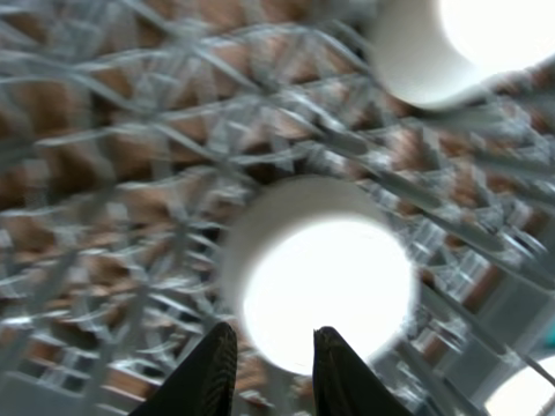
How far is the point at (249,282) from where the picture was taken? Report lengths in centimetres. Return JSON. -> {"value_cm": 18.9}
Check whether the distance from the camera to the point at (287,156) is below 55 centimeters. Return JSON. -> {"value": true}
Would the point at (73,392) be more than 20 centimeters from the camera in this shot? Return JSON. -> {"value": true}
Now determine: the point at (333,354) or the point at (311,340), which is farther from the camera? Return JSON. -> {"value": "point at (311,340)"}
Of the point at (113,84) and the point at (416,324), which has the smaller depth? Return JSON. -> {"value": "point at (113,84)"}
